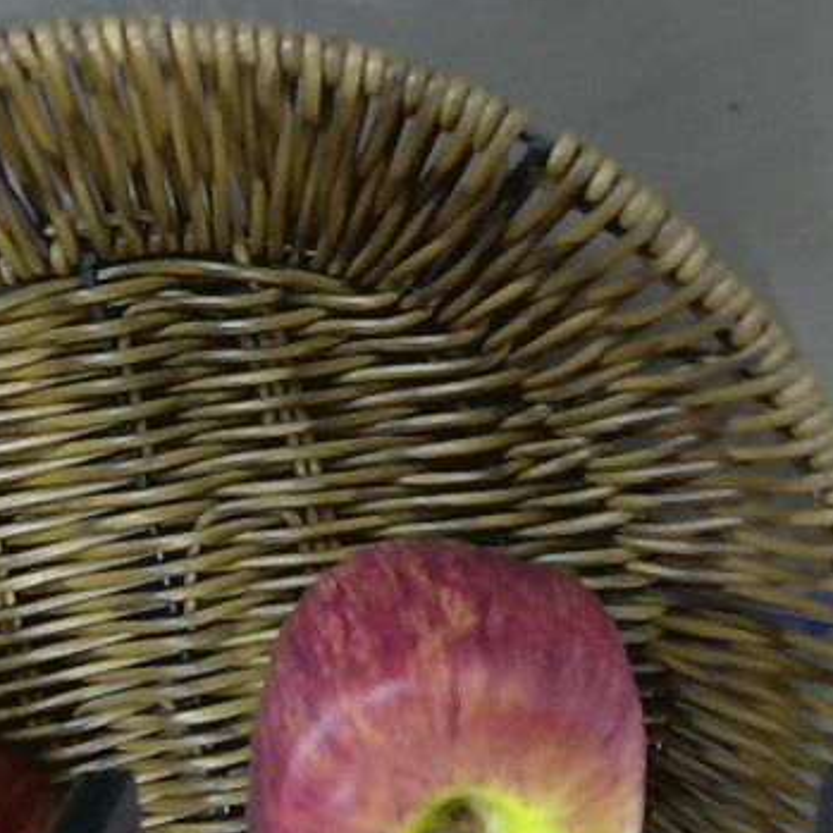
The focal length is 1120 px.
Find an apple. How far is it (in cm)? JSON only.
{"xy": [447, 750], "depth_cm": 15.9}
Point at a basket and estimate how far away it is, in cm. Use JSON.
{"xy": [17, 361], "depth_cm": 20.9}
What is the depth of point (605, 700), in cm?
16.2
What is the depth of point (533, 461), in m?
0.22
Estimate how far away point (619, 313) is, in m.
0.19
